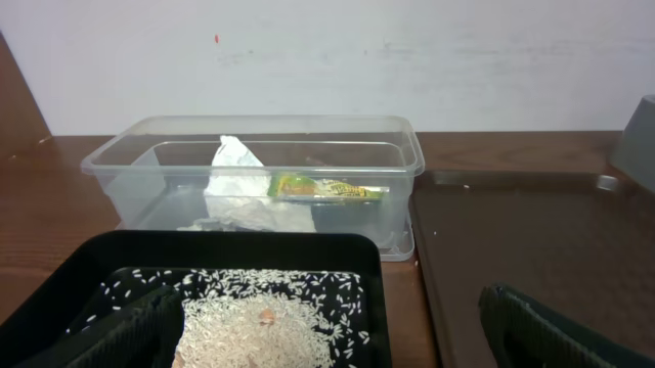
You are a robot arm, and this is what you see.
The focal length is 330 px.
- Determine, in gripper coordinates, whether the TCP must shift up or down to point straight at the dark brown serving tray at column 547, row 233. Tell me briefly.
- Move down.
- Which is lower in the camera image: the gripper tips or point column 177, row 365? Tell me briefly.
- In the camera image, point column 177, row 365 appears lower than the gripper tips.
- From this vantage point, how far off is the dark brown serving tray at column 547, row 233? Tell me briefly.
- 36.2 cm, roughly.
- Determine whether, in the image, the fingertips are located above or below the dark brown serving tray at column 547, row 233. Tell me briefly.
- The fingertips appear below the dark brown serving tray at column 547, row 233 in the image.
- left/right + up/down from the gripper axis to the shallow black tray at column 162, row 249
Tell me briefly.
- You'd move 16.4 cm to the left and 12.7 cm down.
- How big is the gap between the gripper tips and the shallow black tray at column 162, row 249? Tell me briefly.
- It measures 28.2 cm.
